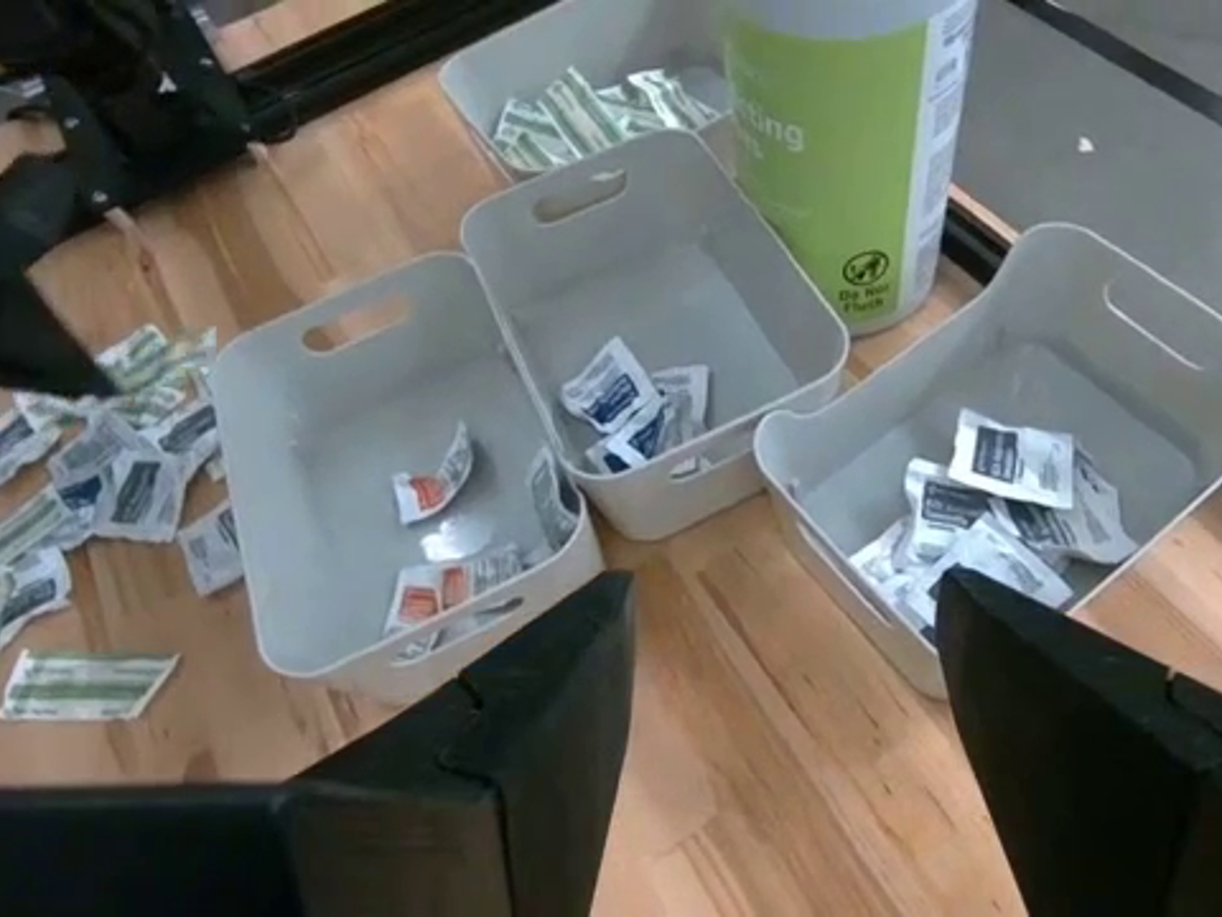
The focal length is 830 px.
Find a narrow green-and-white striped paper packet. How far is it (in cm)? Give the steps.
Pixel: (70, 686)
Edges: (87, 655), (87, 719)
Apparent size = 719 − 655 = 64 px
True size ≈ 3.2 cm
Distance from the camera = focal length × true size / apparent size = 830 × 3.2 / 64 = 41.5 cm
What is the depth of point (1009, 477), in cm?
38.3
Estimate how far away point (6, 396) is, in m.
0.51
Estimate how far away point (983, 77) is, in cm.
189.6
